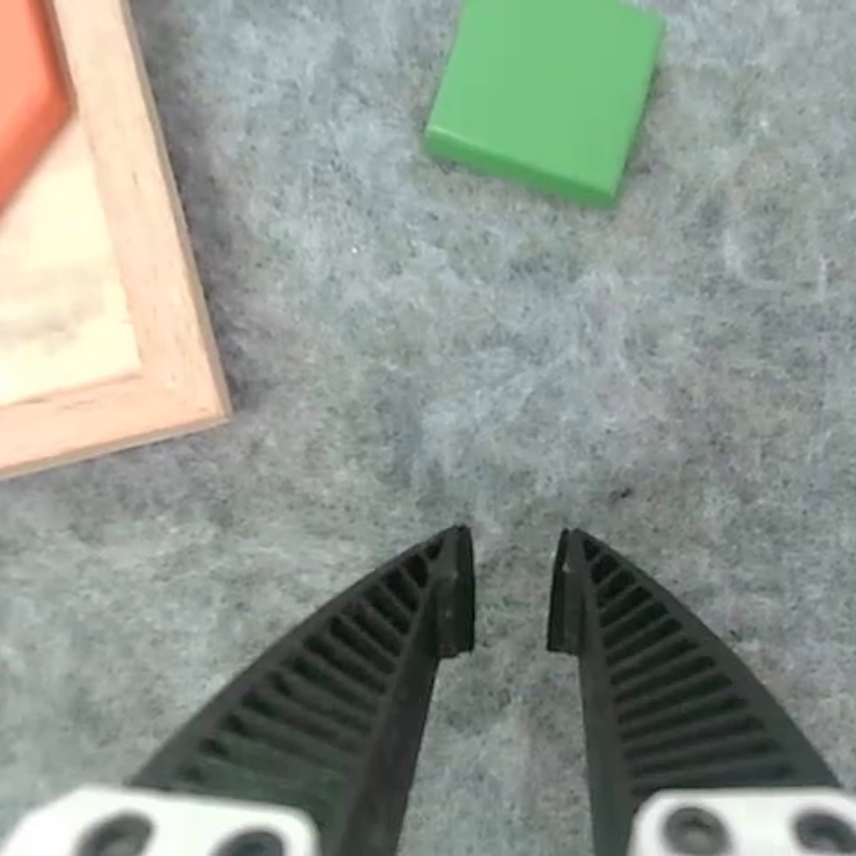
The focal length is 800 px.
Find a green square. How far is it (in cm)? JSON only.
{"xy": [548, 88], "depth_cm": 14.3}
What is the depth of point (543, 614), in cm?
14.5
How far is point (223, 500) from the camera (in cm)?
13.9
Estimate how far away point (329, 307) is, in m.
0.145
